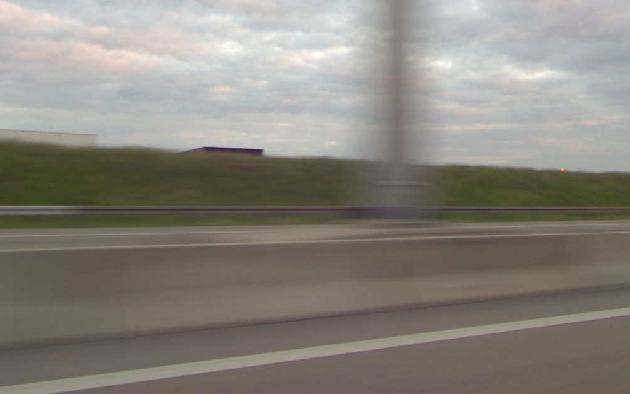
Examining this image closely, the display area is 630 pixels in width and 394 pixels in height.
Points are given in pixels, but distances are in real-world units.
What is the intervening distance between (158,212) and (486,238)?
1760cm

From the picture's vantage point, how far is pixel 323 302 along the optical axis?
691cm

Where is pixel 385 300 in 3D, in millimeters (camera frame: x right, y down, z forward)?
(835, 1171, 7346)

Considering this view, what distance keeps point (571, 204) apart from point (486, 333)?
130 feet

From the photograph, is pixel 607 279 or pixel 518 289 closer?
pixel 518 289

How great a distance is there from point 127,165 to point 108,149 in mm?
1857

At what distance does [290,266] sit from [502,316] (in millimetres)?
2668

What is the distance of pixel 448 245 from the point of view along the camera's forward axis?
7.98m

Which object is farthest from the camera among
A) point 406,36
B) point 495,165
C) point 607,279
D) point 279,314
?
point 495,165

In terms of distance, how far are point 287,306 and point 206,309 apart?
2.97ft

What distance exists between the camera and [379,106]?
8.75 metres

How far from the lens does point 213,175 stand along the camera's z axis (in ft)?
104

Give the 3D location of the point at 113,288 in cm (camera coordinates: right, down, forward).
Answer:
(-191, 83, 597)

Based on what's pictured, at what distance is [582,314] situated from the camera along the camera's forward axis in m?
7.69

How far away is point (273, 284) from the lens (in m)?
6.73

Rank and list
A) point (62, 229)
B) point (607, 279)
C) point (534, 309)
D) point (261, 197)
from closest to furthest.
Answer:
1. point (534, 309)
2. point (607, 279)
3. point (62, 229)
4. point (261, 197)

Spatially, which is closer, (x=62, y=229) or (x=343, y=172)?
(x=62, y=229)

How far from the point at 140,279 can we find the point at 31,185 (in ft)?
75.2

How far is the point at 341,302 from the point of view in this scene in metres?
7.03

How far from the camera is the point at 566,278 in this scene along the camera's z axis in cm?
894

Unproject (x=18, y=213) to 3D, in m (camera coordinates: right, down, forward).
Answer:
(-10.25, 0.54, 21.74)

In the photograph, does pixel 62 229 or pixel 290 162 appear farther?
pixel 290 162

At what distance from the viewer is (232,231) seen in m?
23.6
